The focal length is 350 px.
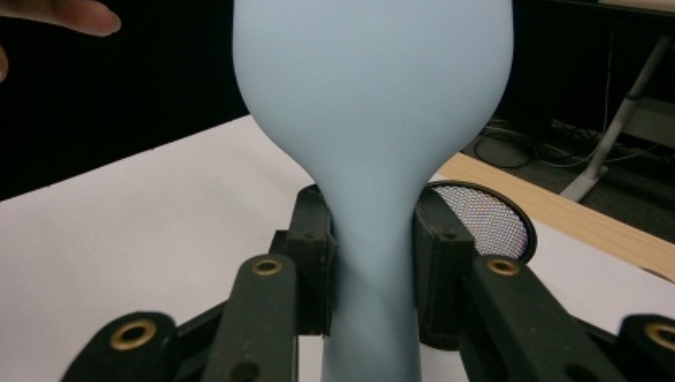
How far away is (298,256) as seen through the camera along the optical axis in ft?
0.247

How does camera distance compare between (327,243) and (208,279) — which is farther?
(208,279)

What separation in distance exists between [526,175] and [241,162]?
147.1 centimetres

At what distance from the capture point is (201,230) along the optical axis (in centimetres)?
36.8

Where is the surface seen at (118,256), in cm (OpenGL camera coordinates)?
(-21.3, -6.4, -33.8)

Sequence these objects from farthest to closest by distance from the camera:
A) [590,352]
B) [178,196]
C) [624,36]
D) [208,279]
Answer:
1. [624,36]
2. [178,196]
3. [208,279]
4. [590,352]

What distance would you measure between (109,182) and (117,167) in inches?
1.29

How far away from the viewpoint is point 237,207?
0.397m

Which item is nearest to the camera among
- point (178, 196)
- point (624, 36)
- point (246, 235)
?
point (246, 235)

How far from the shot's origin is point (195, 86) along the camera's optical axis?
0.872m

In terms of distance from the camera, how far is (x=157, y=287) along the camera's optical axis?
311mm

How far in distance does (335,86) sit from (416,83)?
1.8 cm

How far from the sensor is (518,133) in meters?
1.752

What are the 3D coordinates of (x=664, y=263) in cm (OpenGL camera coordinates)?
(33.9, -7.5, -36.5)

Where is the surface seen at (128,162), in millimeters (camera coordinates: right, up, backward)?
(-278, 38, -463)

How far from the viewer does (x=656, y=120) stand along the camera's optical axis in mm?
1266

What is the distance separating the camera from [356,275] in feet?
0.290

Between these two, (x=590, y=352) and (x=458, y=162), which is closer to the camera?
(x=590, y=352)

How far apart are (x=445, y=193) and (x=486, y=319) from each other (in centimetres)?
21.6

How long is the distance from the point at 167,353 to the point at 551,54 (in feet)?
5.717

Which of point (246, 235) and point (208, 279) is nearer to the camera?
point (208, 279)

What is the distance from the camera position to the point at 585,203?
143.1 cm
